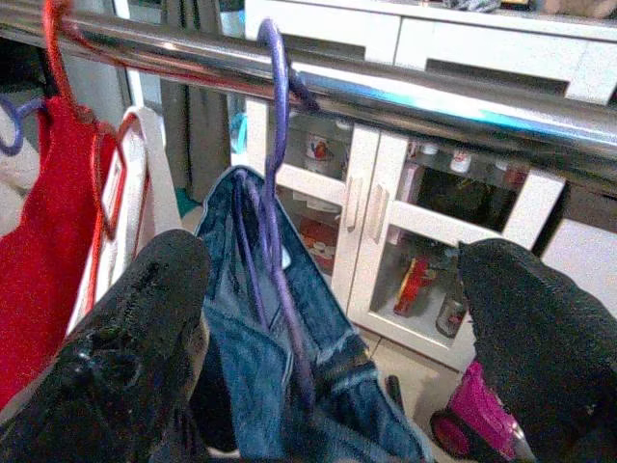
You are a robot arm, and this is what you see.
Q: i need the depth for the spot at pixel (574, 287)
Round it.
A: around 3 in
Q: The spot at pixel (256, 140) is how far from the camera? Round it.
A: around 39 in
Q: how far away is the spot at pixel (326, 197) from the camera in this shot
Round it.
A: around 39 in
